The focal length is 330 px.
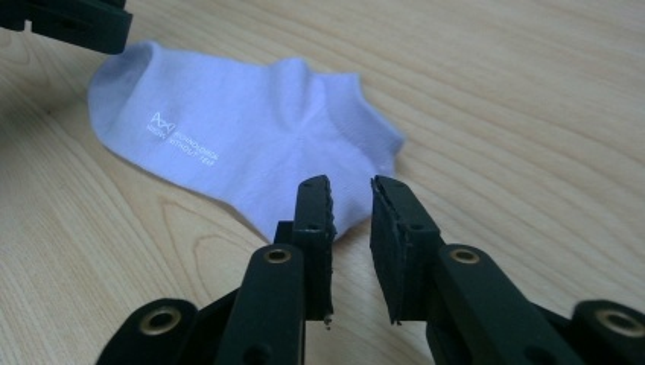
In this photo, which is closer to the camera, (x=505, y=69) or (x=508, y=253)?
(x=508, y=253)

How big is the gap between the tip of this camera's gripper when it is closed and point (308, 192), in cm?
2.7

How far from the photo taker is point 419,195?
133mm

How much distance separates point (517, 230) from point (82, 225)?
18.4 centimetres

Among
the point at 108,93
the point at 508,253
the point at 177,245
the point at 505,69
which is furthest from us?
the point at 108,93

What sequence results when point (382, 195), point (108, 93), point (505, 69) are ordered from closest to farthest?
point (382, 195) < point (505, 69) < point (108, 93)

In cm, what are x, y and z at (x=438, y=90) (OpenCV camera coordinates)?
(5.7, -4.5, 16.0)

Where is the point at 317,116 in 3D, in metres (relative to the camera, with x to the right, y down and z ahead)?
(-0.002, -0.030, 0.153)

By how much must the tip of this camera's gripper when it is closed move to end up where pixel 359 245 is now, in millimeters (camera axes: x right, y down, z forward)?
(4, 15, 2)

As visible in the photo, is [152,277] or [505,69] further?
[505,69]

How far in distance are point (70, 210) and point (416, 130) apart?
16.7 centimetres

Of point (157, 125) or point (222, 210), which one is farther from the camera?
point (157, 125)

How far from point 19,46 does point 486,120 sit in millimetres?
320

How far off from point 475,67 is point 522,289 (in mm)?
108

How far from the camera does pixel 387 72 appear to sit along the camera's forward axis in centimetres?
17.2

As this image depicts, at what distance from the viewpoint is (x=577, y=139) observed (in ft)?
0.44

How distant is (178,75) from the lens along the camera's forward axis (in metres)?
0.18

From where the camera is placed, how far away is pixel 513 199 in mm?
126

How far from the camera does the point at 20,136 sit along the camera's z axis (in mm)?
191

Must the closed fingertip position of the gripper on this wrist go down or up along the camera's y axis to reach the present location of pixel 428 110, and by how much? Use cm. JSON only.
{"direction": "up", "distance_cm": 4.0}

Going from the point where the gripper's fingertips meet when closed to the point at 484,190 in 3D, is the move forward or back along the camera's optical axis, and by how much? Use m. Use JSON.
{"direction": "forward", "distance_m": 0.018}

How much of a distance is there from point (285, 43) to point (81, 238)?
0.483ft

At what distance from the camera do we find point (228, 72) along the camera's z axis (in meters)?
0.19

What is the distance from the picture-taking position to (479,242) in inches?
4.72

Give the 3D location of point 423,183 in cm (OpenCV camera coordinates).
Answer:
(4.2, 0.0, 13.6)

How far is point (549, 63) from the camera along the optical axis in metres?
0.16

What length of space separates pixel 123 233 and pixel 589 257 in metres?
0.18
